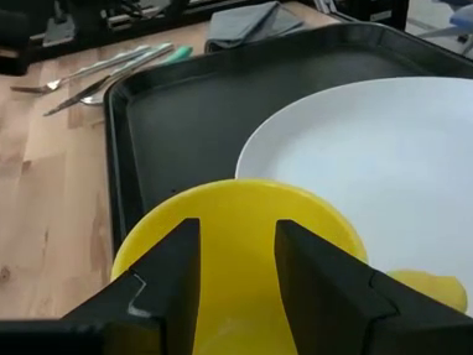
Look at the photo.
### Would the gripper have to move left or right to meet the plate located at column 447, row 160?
right

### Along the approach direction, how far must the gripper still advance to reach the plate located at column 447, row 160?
approx. 7.3 in

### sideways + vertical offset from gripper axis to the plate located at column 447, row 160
right by 6.8 in / down by 1.6 in

